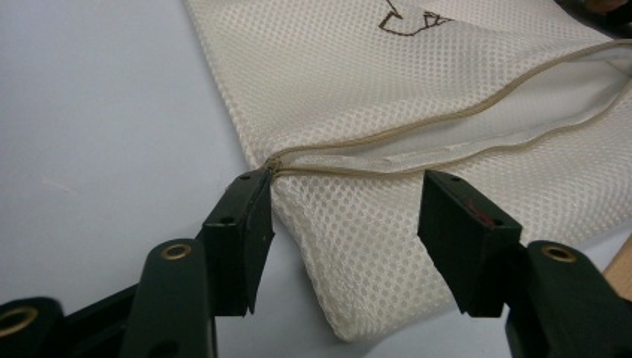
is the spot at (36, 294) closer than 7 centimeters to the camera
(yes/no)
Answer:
no
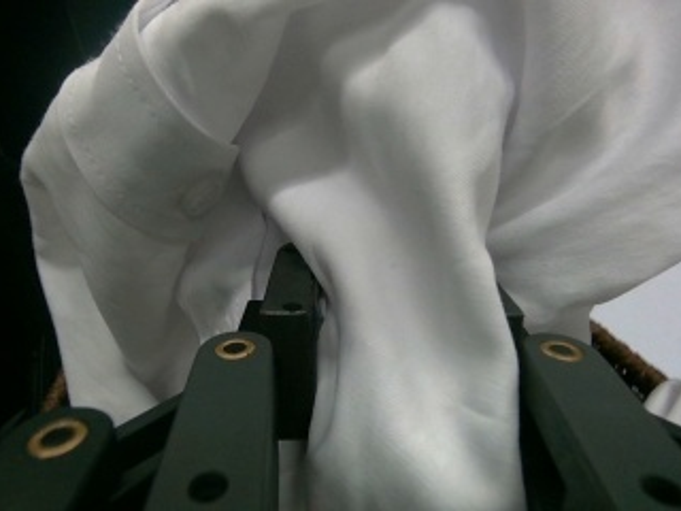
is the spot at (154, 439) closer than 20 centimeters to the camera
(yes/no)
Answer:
yes
